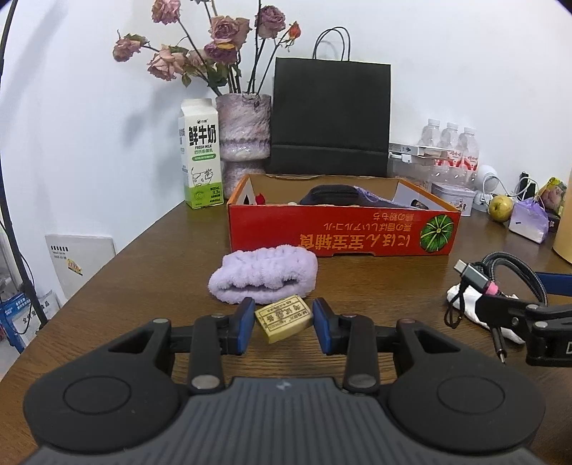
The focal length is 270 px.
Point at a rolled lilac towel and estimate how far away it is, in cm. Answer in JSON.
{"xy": [263, 274], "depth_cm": 23.4}
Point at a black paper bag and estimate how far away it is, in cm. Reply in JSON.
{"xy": [331, 118], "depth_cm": 51.3}
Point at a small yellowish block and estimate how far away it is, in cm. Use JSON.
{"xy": [282, 317], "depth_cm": 13.8}
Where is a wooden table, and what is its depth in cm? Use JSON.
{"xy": [143, 286], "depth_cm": 27.5}
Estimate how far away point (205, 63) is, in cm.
46.4
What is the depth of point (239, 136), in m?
0.517
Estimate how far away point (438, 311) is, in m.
0.236
